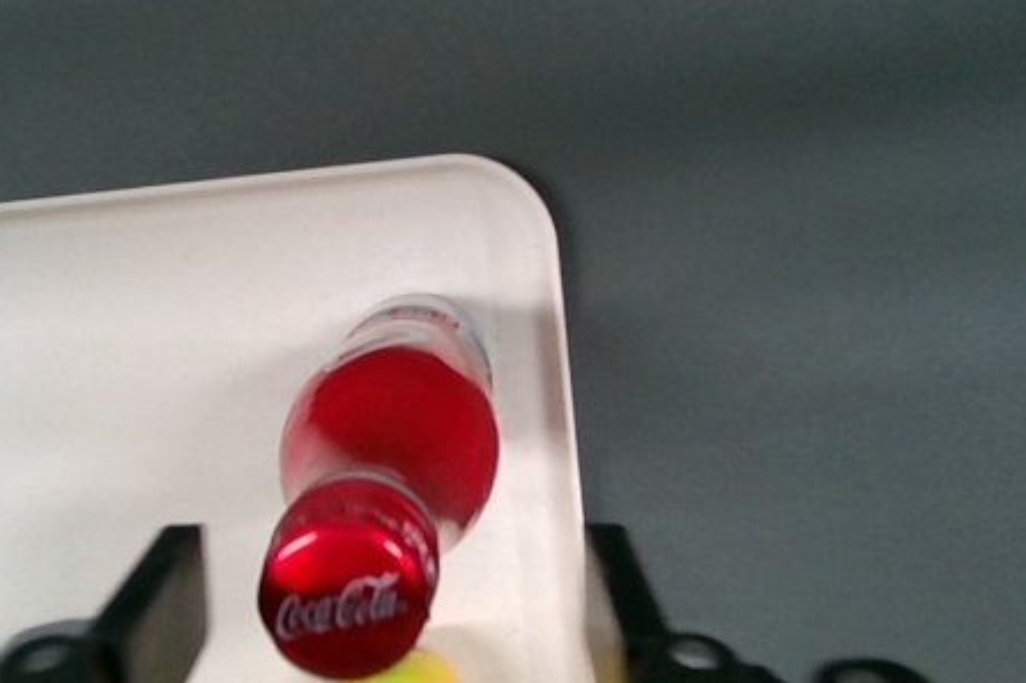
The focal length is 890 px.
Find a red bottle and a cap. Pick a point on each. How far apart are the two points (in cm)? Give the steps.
Red bottle: at (343, 530), depth ≈ 13.4 cm
Cap: at (348, 578), depth ≈ 13.3 cm
Difference in the image plane ≈ 0.7 cm
Depth difference = 13.4 - 13.3 = 0.1 cm
Total distance = sqrt(difference in the image plane^2 + depth difference^2) = sqrt(0.7^2 + 0.1^2) = 0.7 cm
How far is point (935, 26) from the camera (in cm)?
30.6
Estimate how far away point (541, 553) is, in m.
0.315
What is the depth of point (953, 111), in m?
0.307
